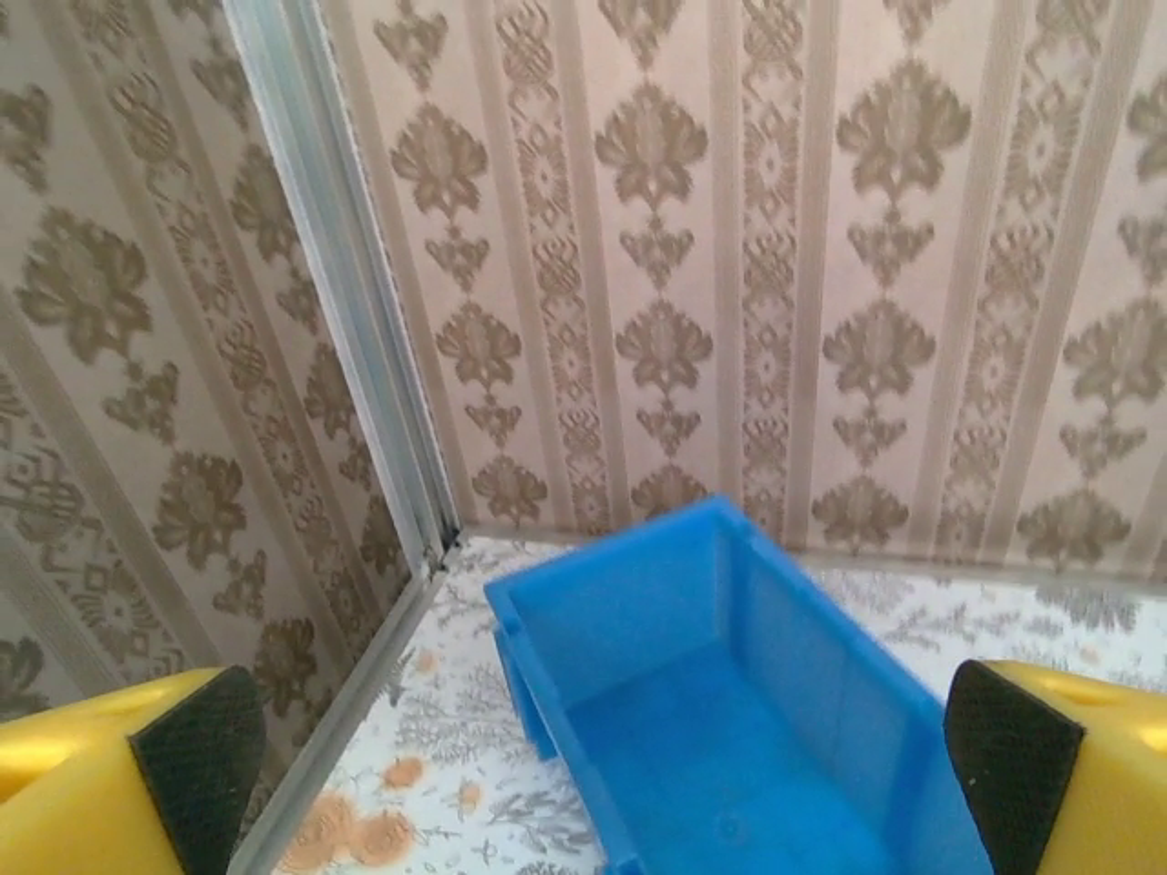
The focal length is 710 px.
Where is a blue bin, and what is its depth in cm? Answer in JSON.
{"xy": [732, 728], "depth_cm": 42.0}
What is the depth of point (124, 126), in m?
0.346
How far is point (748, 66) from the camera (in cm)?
39.1
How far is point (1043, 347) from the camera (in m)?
0.432
